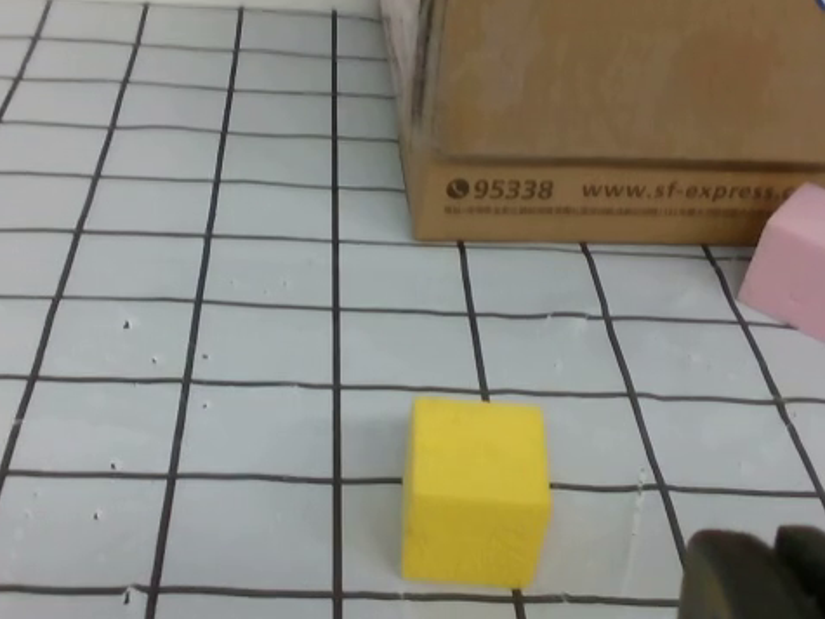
what depth is the yellow cube at
I need it in centimeters. Use a full sentence. Answer: The range from the camera to the yellow cube is 26.7 centimeters.
What's the actual width across the yellow cube? I need it in centimeters. Use a full sentence. Answer: Width-wise, the yellow cube comes in at 3.7 centimeters.
